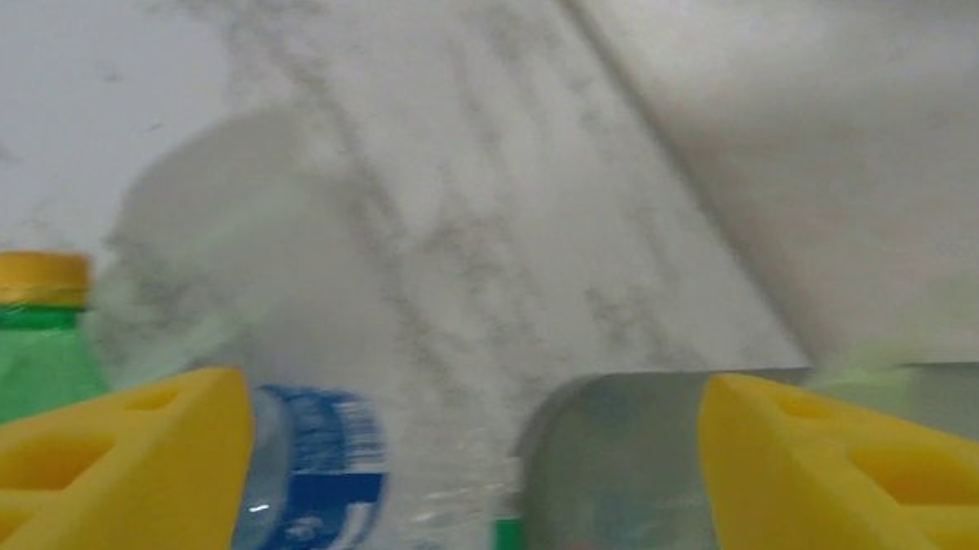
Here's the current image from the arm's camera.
Scanning this image left to right, as in English, would you reach the green bottle at (29, 366) before or after the centre?
before
Is a right pan the correct fix for the green bottle at (29, 366) being off-centre?
no
